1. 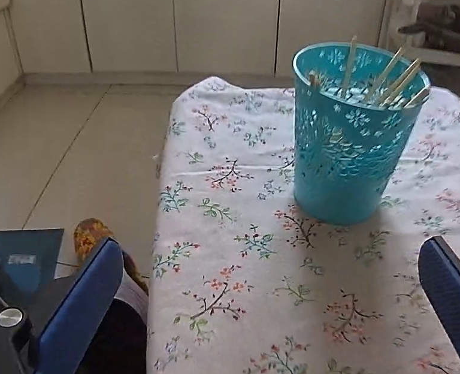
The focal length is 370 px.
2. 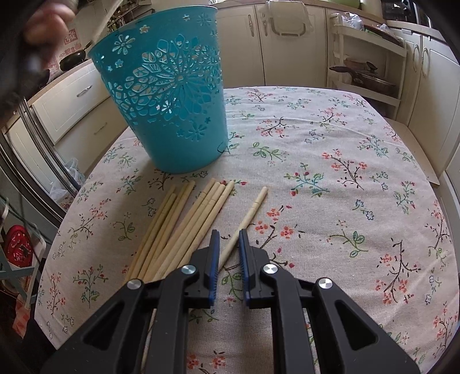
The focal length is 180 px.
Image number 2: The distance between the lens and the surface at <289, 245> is 12.1 centimetres.
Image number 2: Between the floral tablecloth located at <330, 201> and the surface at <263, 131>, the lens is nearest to the floral tablecloth located at <330, 201>.
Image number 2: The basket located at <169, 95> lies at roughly 12.0 centimetres from the camera.
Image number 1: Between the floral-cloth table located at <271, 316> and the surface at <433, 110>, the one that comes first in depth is the floral-cloth table located at <271, 316>.
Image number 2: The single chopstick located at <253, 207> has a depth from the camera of 14.5 centimetres.
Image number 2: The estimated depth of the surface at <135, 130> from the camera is 14.5 centimetres.
